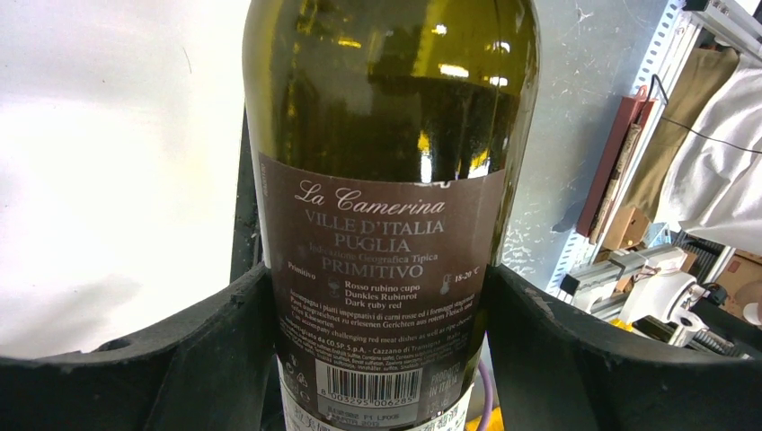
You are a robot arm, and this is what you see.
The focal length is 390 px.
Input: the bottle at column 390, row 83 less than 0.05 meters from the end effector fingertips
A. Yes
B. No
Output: B
